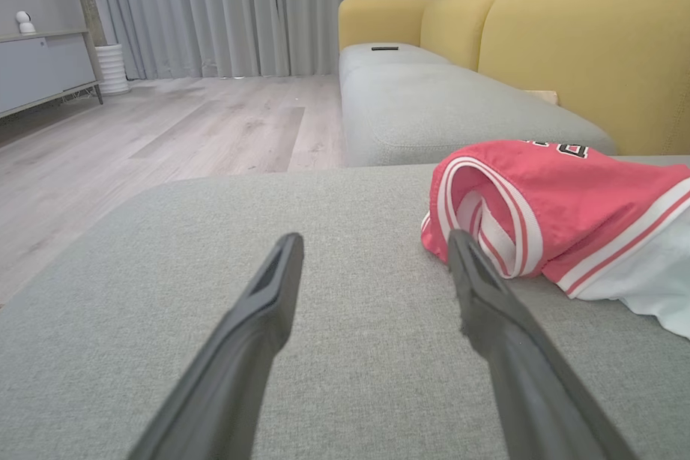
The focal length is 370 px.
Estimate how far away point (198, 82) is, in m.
3.32
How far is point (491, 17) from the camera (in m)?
1.53
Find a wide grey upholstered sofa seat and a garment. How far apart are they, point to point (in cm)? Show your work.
Wide grey upholstered sofa seat: at (424, 107), depth ~ 87.8 cm
Garment: at (647, 238), depth ~ 24.9 cm
Offset across the image ~ 27.5 cm
Depth offset = 87.8 - 24.9 = 62.9 cm
Total distance = sqrt(offset across the image**2 + depth offset**2) = sqrt(27.5**2 + 62.9**2) = 68.6 cm
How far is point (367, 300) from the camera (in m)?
0.28
